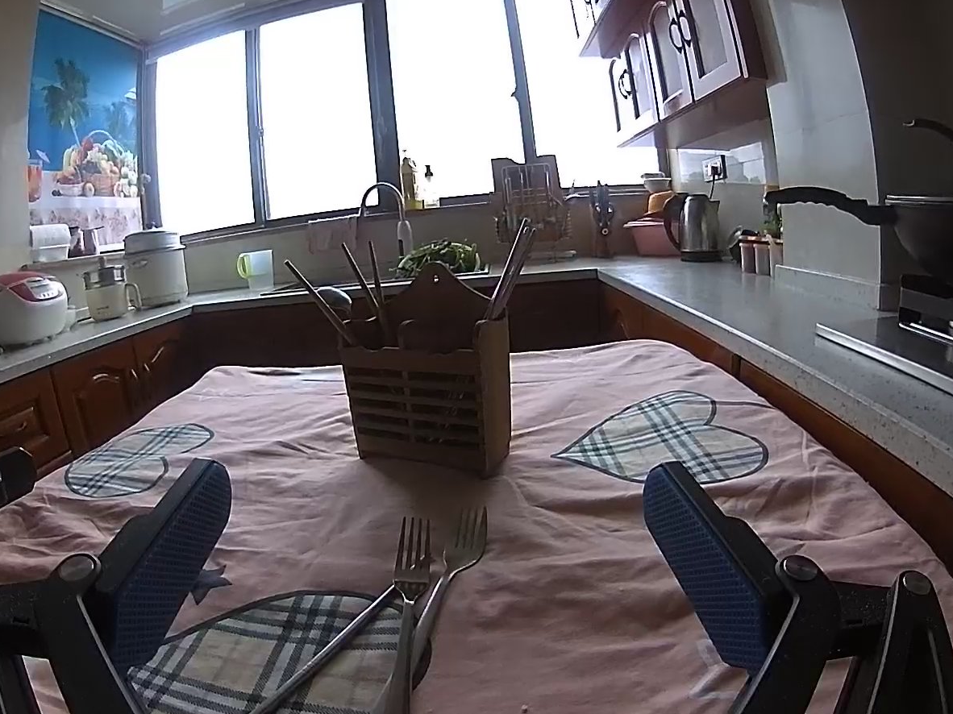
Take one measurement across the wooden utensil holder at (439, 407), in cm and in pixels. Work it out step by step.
Actual span: about 15.4 cm
Edges: (353, 421), (510, 394)
Span in pixels = sqrt((510 - 353)^2 + (421 - 394)^2) = 159 px
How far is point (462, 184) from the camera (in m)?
2.207
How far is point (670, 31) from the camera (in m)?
1.128
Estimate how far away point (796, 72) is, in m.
0.687
